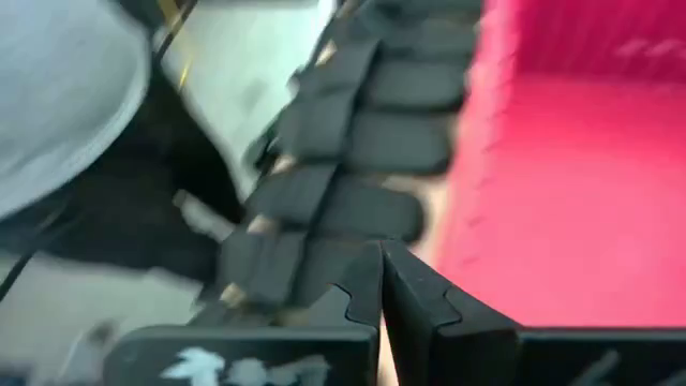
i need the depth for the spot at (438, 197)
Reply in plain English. I'd estimate 466 millimeters.
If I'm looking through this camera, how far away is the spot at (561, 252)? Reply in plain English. Its depth is about 401 millimeters.
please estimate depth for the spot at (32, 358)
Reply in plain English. I'd estimate 1429 millimeters.
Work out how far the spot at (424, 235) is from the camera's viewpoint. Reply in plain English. 446 millimeters or so.
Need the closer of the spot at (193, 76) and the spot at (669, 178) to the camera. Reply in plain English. The spot at (669, 178) is nearer the lens.
